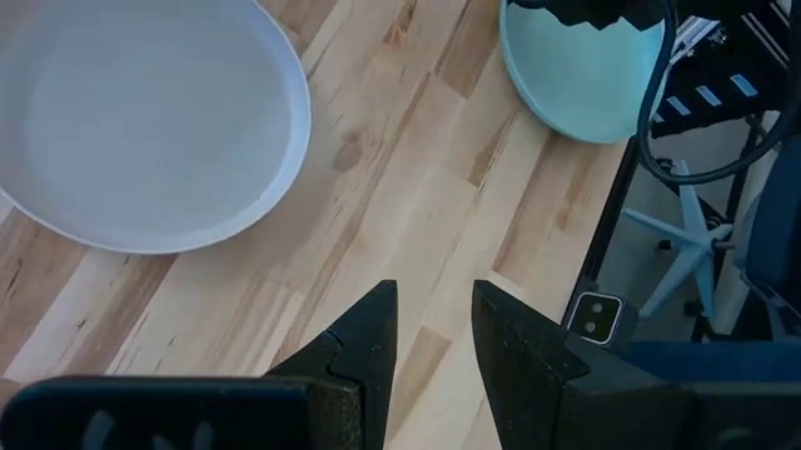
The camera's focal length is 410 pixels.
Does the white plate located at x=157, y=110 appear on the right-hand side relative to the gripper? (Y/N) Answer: N
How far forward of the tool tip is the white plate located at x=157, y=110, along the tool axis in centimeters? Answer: 17.6 cm
